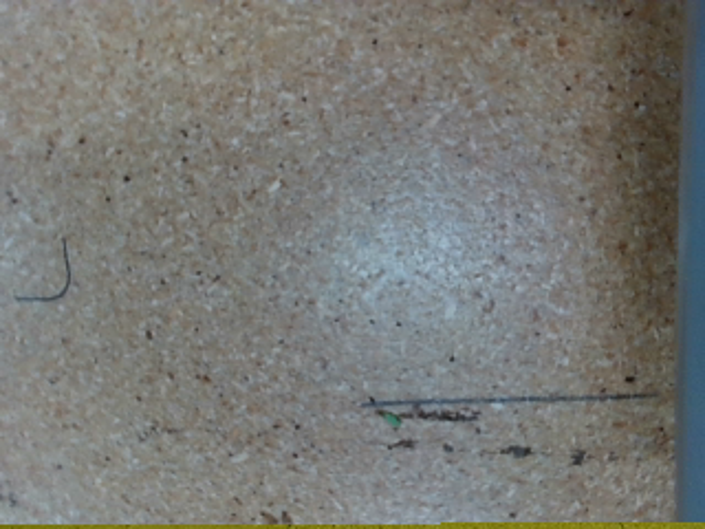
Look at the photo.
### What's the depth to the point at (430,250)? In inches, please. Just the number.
5.5

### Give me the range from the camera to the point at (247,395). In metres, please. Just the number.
0.153

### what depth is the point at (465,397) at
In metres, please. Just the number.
0.146

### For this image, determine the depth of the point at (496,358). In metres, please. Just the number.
0.143

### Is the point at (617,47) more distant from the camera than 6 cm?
yes

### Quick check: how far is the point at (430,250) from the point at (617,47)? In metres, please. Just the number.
0.052

